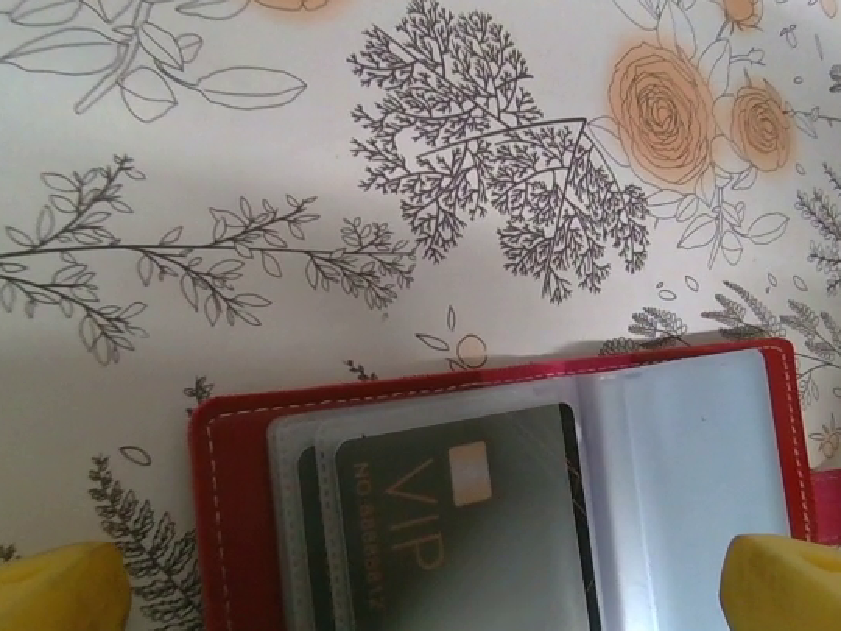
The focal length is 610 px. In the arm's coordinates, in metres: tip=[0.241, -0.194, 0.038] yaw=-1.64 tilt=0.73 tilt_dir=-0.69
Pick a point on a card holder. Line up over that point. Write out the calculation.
Card holder: at (231, 578)
Spot straight below the gripper: (396, 552)
Error right in the picture ≈ -0.026 m
Error up in the picture ≈ -0.004 m
Picture right, in the arm's axes = (cos(yaw), sin(yaw)) = (cos(-1.64), sin(-1.64)) = (-0.069, -0.998)
Picture up, in the arm's axes = (-sin(yaw), cos(yaw)) = (0.998, -0.069)
Move = error right · picture right + error up · picture up = -0.026 · (-0.069, -0.998) + (-0.004) · (0.998, -0.069) = (-0.002, 0.026) m
Goal = tip + move = (0.241, -0.194) + (-0.002, 0.026) = (0.239, -0.168) m
Distance to move = √((-0.002)² + 0.026²) = 0.026 m
Lined up before moving (within 0.02 m)? 0.026 ≥ 0.02, so no
